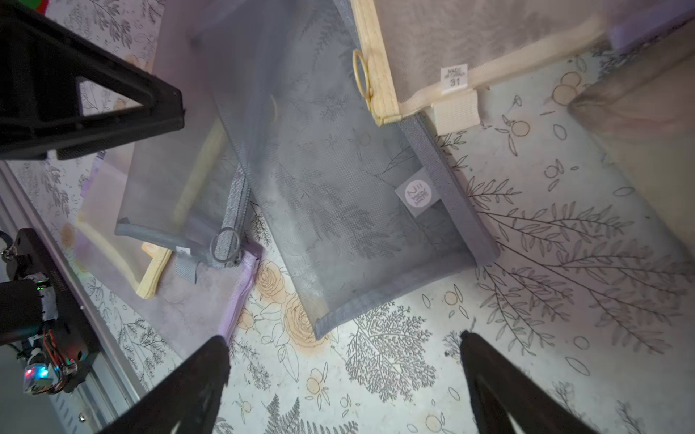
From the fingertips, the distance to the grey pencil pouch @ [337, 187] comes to 4 in.
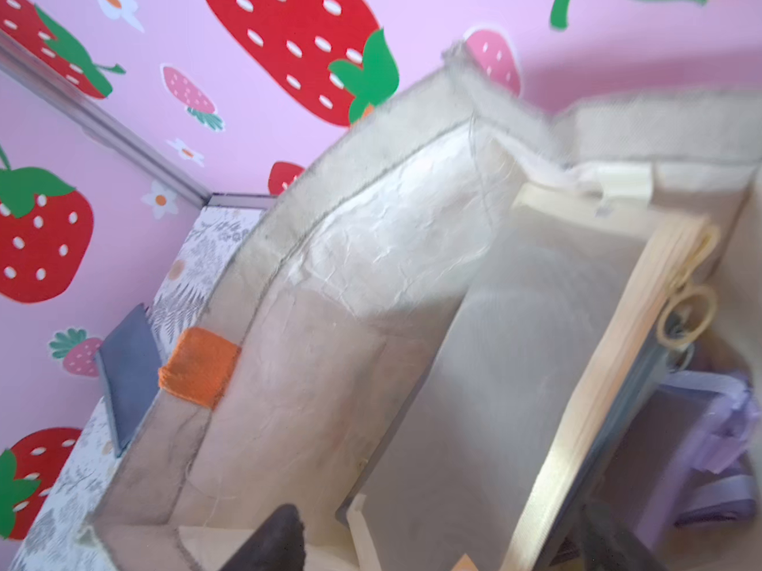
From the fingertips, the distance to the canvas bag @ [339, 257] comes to 8 in.
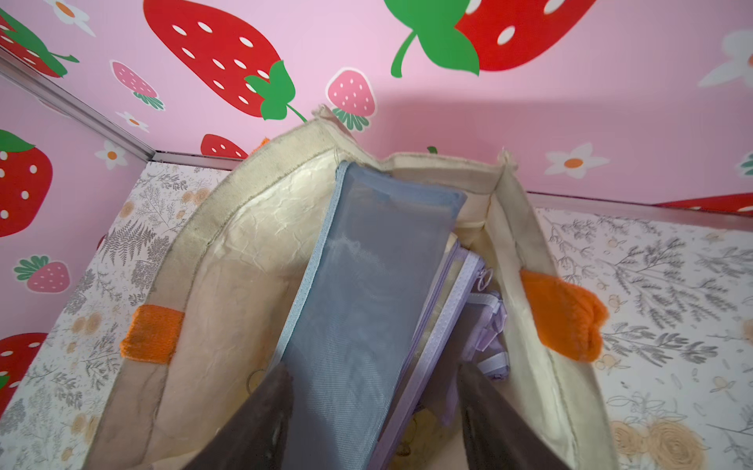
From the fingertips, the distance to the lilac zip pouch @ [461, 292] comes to 6 in.
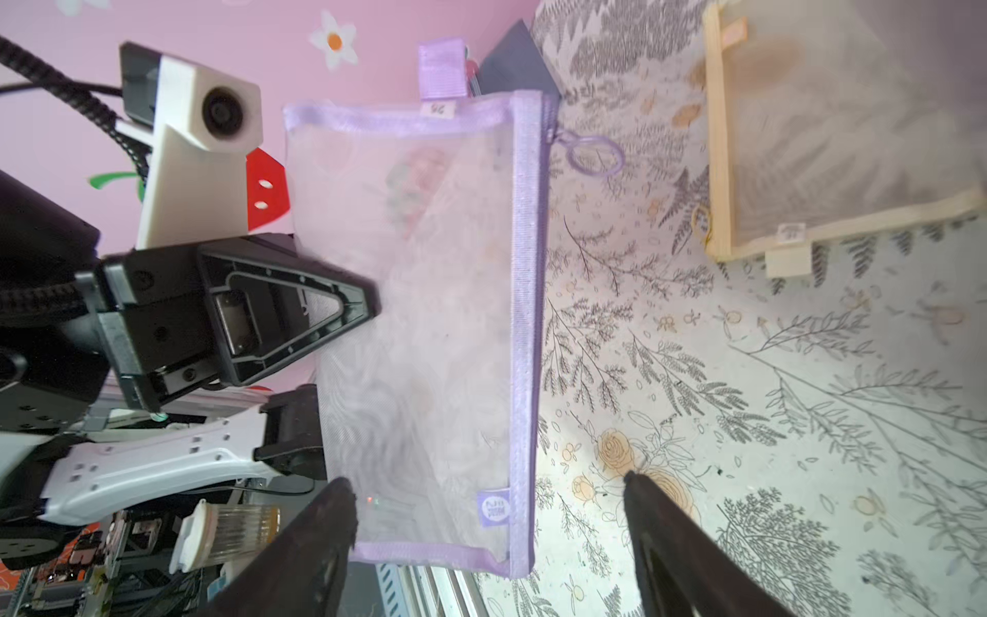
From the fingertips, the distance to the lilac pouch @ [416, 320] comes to 3 in.
